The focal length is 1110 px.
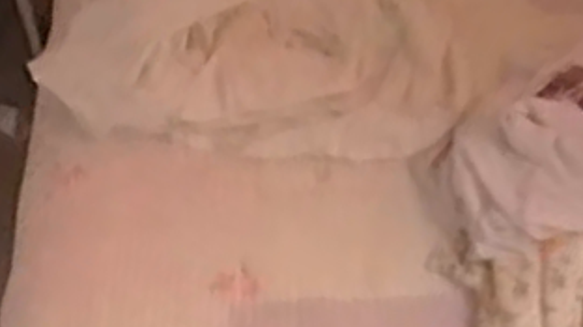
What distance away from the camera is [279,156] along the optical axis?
1.184 m

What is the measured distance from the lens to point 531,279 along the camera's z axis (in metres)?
1.032

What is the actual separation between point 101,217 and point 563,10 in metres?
0.605

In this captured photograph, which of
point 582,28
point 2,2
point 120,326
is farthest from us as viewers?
point 2,2

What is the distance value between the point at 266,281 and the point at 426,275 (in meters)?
0.157

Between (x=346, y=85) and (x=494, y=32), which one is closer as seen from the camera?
(x=346, y=85)

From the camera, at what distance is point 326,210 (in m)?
1.155

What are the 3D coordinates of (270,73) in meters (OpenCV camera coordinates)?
(-0.024, -0.098, 1.219)

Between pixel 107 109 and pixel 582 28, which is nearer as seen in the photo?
pixel 107 109

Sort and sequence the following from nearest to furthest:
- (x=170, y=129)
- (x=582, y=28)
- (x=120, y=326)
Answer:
(x=120, y=326)
(x=170, y=129)
(x=582, y=28)

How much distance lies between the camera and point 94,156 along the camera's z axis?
1195 mm

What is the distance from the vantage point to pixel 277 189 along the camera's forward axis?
1.163 m

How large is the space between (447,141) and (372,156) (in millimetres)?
81

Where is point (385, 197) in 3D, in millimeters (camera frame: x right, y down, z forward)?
(98, 35, 1159)

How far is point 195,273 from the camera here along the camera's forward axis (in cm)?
109.9

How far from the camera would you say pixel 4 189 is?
72.19 inches

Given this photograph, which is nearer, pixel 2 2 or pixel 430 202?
pixel 430 202

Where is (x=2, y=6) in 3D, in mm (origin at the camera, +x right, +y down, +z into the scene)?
(-445, -242, 1713)

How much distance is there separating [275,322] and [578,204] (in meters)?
0.316

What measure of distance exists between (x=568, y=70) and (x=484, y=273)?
0.992ft

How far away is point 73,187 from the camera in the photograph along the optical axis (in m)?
1.197

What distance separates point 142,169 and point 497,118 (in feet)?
1.225

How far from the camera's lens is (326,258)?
1.106 meters
